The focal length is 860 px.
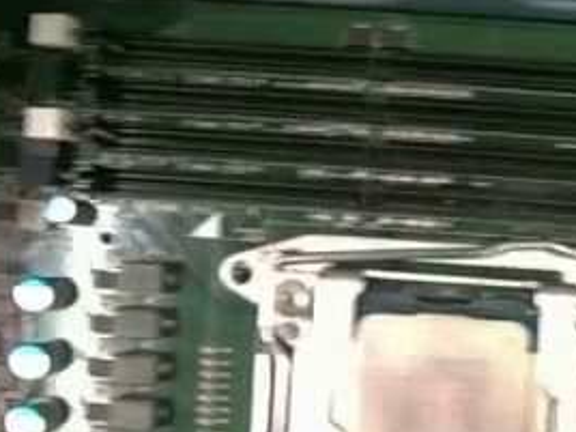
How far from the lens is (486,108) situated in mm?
193

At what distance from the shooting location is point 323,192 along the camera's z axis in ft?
0.65

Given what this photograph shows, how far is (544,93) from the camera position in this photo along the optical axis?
19.1cm

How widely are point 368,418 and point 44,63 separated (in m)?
0.10

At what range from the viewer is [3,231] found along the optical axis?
20.8cm

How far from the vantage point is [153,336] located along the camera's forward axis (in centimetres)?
19.6

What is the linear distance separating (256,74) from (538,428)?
10.2cm

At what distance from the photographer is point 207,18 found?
0.20 m

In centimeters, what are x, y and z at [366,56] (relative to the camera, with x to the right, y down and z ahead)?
(1.8, -3.6, 19.7)

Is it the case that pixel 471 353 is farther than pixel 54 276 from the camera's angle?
No

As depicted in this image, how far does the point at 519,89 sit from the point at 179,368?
101 mm

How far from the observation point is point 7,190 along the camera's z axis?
8.18 inches

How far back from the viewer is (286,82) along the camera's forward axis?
0.655 feet

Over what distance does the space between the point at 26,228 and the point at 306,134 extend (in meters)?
0.07

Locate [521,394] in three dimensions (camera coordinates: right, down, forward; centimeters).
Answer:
(5.1, 3.9, 18.2)

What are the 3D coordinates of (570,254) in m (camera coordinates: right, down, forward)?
(0.064, 0.009, 0.187)

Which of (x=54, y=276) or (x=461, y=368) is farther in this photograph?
(x=54, y=276)

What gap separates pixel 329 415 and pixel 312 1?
0.10 metres

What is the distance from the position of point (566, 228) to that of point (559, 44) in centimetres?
4.3

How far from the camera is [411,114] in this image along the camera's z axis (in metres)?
0.19
